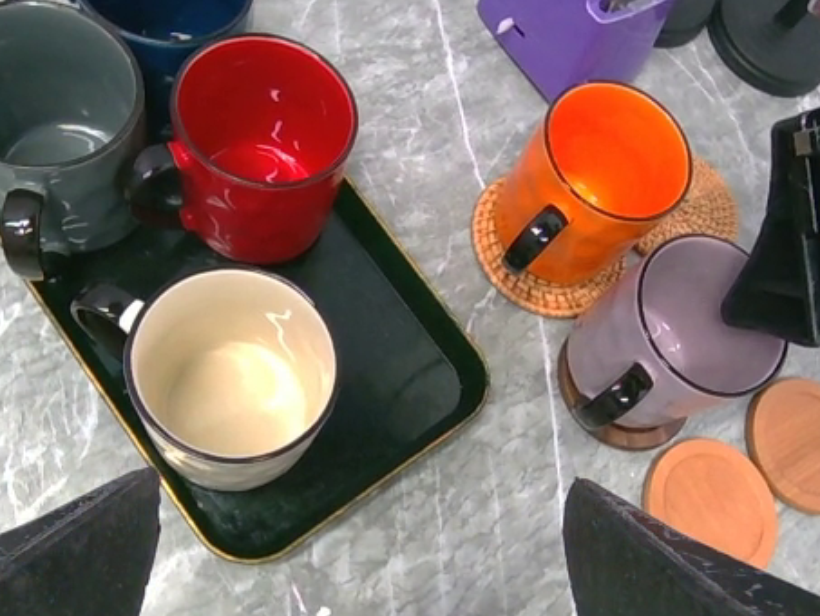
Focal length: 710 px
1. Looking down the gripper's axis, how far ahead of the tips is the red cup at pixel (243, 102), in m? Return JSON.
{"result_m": 0.279}
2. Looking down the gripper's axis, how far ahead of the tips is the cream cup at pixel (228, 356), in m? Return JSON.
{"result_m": 0.172}
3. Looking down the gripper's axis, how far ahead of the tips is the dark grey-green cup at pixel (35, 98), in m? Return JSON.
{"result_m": 0.274}
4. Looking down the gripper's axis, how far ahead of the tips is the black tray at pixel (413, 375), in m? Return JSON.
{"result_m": 0.192}
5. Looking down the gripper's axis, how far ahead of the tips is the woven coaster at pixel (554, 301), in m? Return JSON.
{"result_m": 0.253}
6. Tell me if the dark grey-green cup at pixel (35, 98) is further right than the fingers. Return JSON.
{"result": false}
